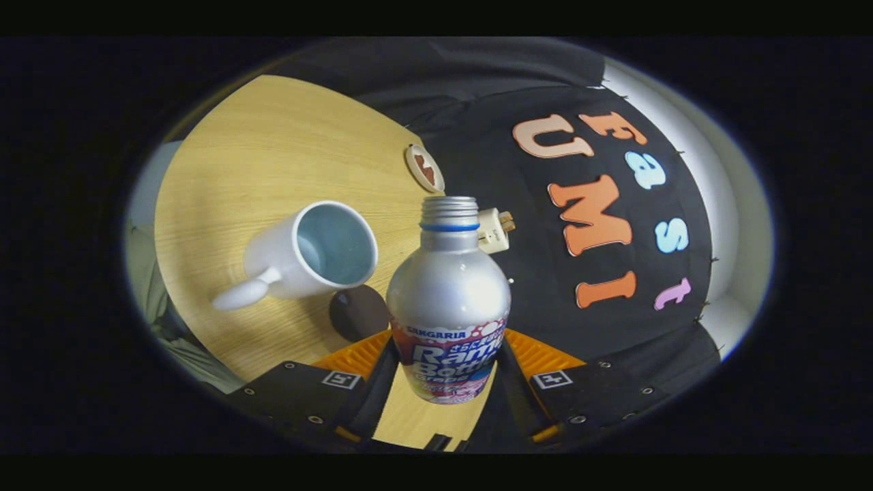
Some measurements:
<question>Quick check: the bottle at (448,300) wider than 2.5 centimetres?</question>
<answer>yes</answer>
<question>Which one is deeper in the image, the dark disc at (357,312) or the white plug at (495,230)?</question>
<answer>That would be the white plug.</answer>
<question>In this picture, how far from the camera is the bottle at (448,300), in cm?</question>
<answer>It's roughly 9.2 centimetres from the lens.</answer>
